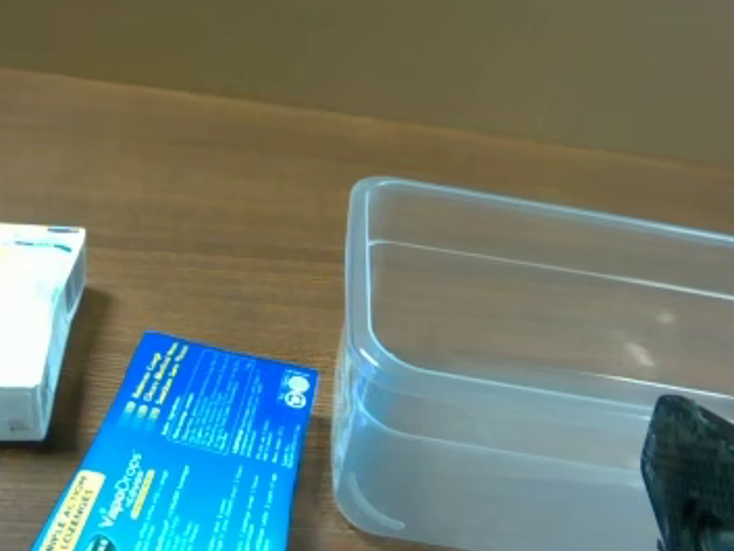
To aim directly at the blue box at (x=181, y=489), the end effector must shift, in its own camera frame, down.
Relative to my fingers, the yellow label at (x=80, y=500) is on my left.
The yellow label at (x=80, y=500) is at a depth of 22.7 centimeters.
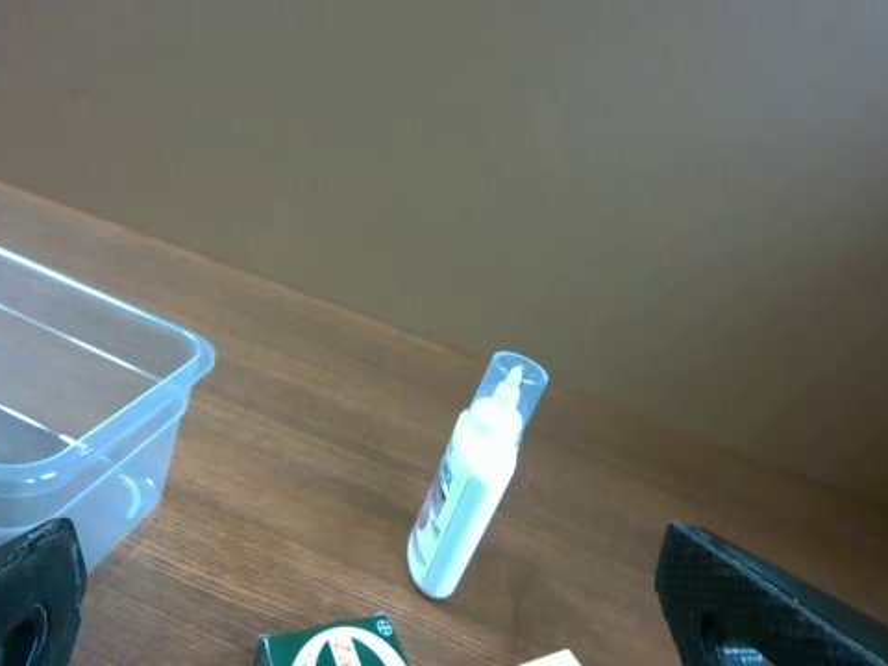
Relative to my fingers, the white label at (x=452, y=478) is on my right.
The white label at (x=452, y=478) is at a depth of 31.1 centimeters.
